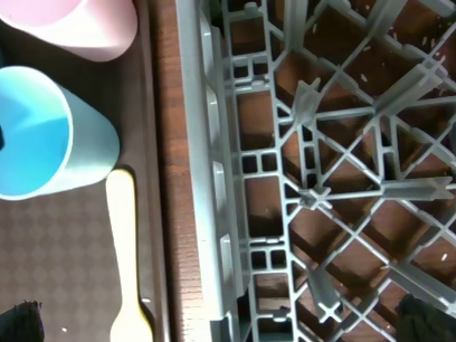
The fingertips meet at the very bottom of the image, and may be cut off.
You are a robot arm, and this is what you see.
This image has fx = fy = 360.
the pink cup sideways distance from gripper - 8 cm left.
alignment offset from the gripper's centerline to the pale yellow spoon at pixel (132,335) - 6 cm left / 14 cm down.
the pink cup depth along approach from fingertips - 17 cm.
